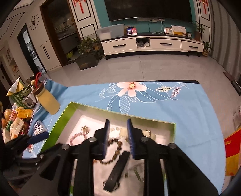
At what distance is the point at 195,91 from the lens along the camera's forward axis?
262 millimetres

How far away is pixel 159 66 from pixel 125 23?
1053 mm

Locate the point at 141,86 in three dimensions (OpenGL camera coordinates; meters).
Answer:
(0.084, 0.043, -0.335)

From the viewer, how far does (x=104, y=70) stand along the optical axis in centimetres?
138.2

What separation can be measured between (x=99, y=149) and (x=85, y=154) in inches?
0.61

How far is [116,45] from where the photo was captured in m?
1.403

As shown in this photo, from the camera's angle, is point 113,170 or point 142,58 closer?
point 113,170

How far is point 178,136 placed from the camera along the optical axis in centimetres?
18.7

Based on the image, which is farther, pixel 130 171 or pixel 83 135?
pixel 83 135

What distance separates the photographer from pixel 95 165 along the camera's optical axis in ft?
0.586

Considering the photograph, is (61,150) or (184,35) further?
(184,35)

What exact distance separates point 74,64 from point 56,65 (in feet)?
2.489

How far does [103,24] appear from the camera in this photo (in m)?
1.357

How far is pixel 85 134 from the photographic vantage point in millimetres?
243

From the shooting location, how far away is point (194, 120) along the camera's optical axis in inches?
7.83

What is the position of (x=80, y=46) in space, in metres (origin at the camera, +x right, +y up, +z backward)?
(-0.753, 0.997, -1.494)

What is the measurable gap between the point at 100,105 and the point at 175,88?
0.285m
